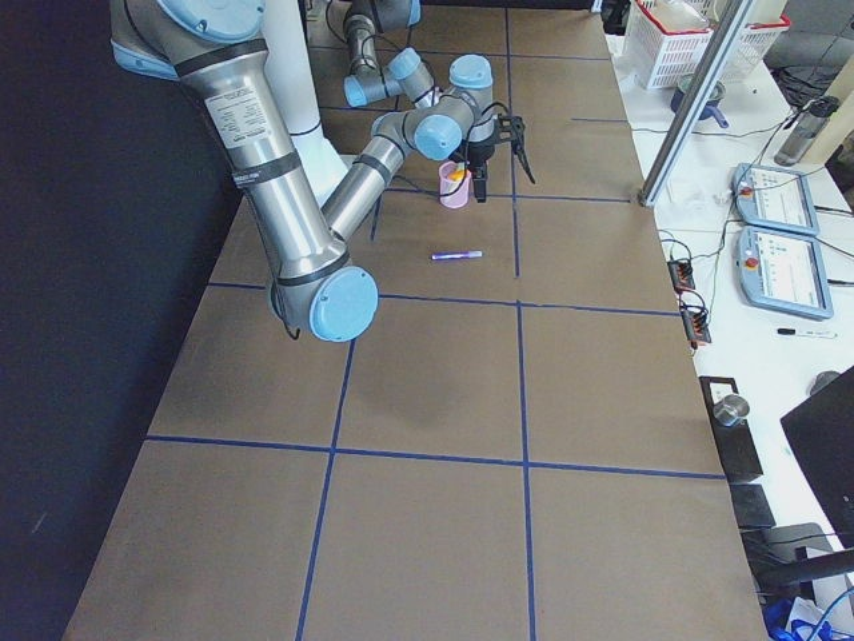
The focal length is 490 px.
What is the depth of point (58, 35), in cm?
79.4
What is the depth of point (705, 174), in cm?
168.1
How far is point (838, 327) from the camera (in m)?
1.319
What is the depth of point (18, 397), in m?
0.803
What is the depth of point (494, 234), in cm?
137.4
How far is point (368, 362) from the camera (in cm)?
114.5
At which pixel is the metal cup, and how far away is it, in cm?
(731, 409), 108.9 cm
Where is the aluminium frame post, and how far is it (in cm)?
(683, 132), 123.2 cm
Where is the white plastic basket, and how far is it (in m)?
(666, 42), 1.805 m
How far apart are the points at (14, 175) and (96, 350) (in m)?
0.379
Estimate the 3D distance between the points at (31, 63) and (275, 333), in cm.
65.8
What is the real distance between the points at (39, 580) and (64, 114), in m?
0.836
